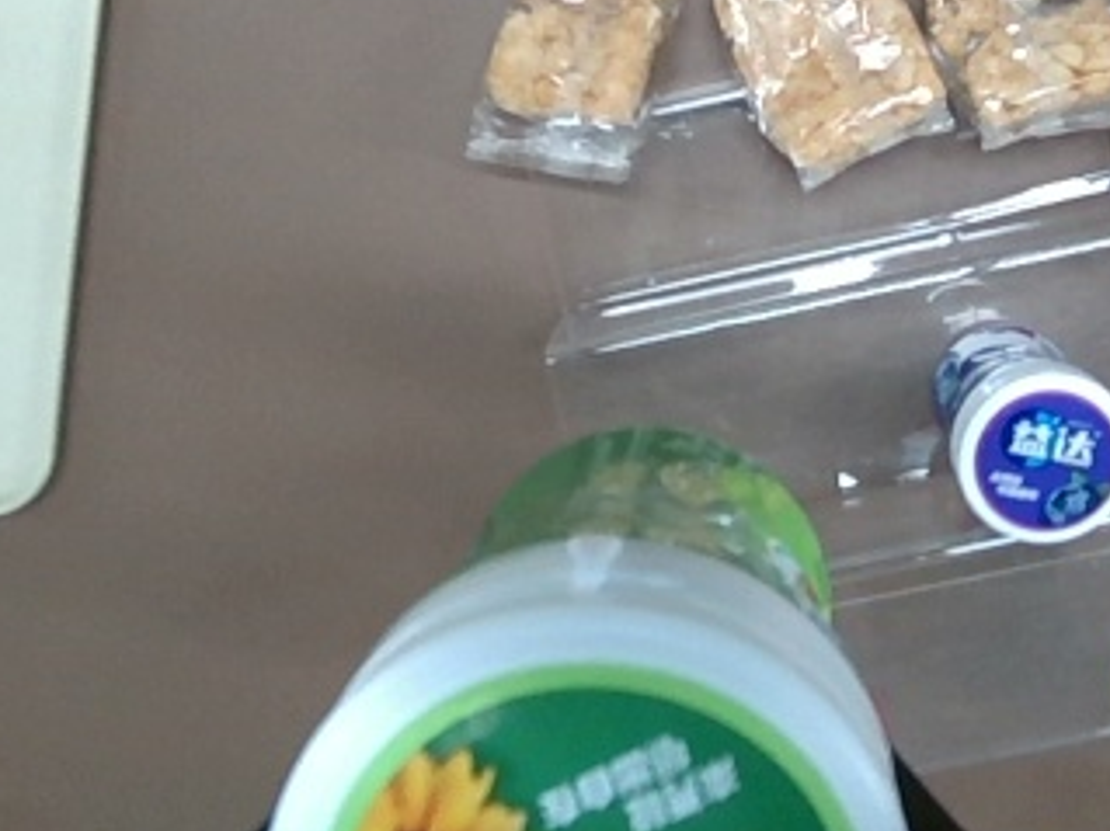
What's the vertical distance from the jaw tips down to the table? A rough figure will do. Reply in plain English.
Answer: The fingertips are 43cm off the table.
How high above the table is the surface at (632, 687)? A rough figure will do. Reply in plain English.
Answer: Relative to the table, the height of the surface at (632, 687) is 47cm.
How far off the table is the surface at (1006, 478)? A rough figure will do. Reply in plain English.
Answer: The surface at (1006, 478) is 17cm above the table.
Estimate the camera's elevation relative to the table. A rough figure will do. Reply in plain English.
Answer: The lens's height over the table is 57cm.
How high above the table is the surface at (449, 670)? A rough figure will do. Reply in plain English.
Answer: The surface at (449, 670) is 47cm above the table.
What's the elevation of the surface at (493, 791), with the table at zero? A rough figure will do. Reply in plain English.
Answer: The surface at (493, 791) is 47cm above the table.
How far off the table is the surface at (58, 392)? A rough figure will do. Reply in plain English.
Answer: Measured up from the table, the surface at (58, 392) is at 0cm.
